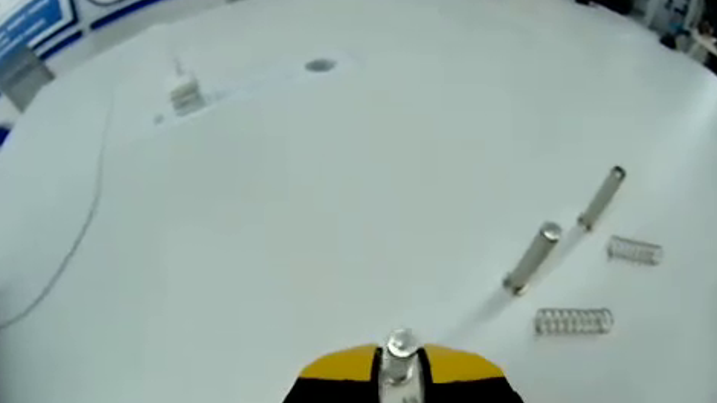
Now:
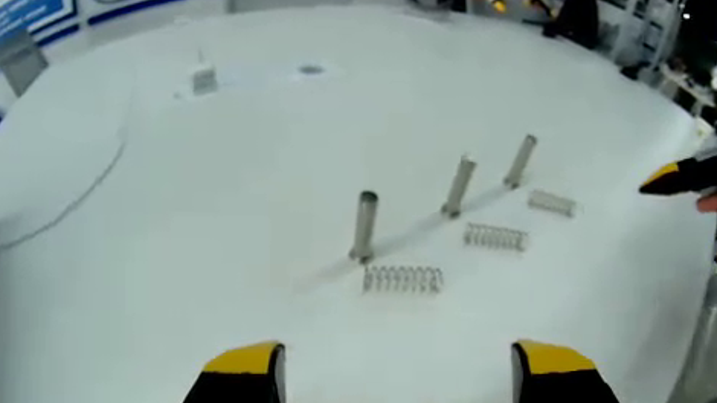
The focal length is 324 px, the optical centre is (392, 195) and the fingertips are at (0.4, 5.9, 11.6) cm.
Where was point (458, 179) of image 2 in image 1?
[532, 252]
